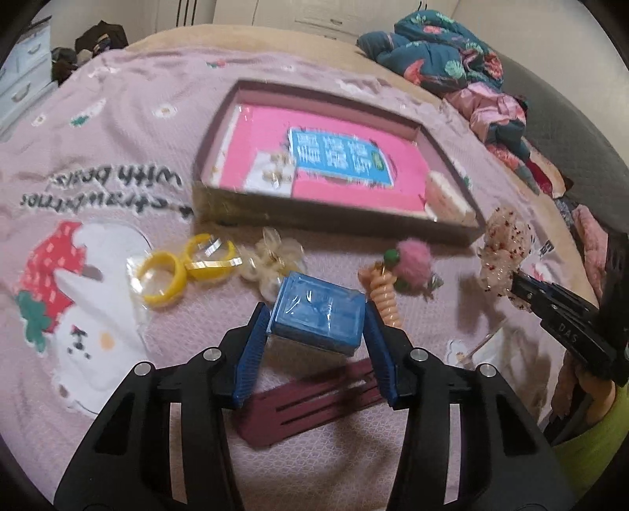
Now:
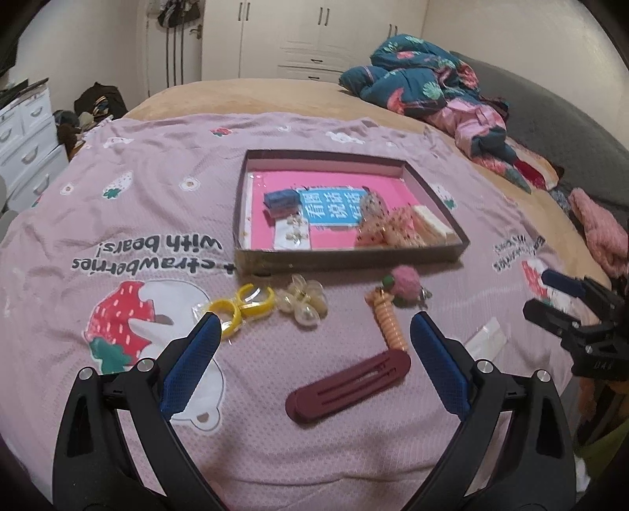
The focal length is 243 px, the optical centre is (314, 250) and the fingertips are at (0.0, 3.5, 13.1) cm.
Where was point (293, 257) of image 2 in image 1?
[269, 205]
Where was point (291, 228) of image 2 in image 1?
[273, 166]
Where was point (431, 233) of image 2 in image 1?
[447, 207]
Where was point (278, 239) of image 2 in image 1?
[252, 177]
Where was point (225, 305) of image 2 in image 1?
[167, 260]
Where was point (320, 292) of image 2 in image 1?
[299, 257]
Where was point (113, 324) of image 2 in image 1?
[41, 275]
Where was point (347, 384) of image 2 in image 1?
[318, 396]
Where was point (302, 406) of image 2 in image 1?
[254, 424]
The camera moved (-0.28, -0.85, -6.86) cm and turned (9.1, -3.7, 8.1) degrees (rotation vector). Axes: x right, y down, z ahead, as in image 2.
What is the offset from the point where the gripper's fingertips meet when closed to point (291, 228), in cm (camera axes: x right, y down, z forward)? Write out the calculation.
Same point in image 1: (273, 166)
Lens distortion: too large to triangulate
Estimated depth ≈ 28.9 cm
Right of the camera = (x − centre x) × depth ÷ focal length = (291 − 314) × 28.9 ÷ 243 = -2.7 cm
Down from the camera = (y − centre y) × depth ÷ focal length = (228 − 250) × 28.9 ÷ 243 = -2.6 cm
From the fingertips = (right, down, depth) − fingertips = (-2.7, -2.6, 28.9) − (0.0, 3.5, 13.1) = (-2.7, -6.1, 15.8) cm
Would closing now pinch that exact spot? no
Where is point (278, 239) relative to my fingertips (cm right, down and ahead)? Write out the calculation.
Same point in image 1: (252, 177)
Lens distortion: too large to triangulate
Estimated depth ≈ 27.2 cm
Right of the camera = (x − centre x) × depth ÷ focal length = (278 − 314) × 27.2 ÷ 243 = -4.0 cm
Down from the camera = (y − centre y) × depth ÷ focal length = (239 − 250) × 27.2 ÷ 243 = -1.2 cm
From the fingertips = (right, down, depth) − fingertips = (-4.0, -1.2, 27.2) − (0.0, 3.5, 13.1) = (-4.0, -4.7, 14.1) cm
Would closing now pinch that exact spot? no
